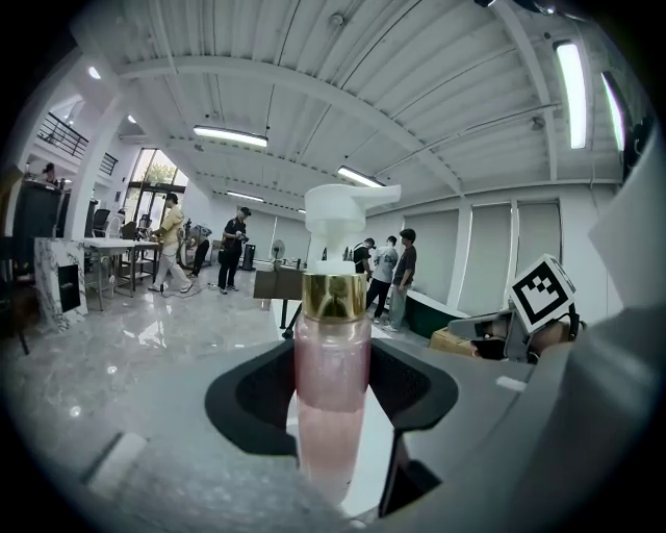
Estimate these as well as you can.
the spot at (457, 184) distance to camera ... 240.1 centimetres.
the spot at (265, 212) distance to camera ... 554.2 centimetres.
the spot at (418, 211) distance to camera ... 370.4 centimetres.
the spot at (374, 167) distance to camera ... 280.8 centimetres.
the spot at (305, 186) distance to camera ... 431.3 centimetres.
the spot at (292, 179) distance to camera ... 394.7 centimetres.
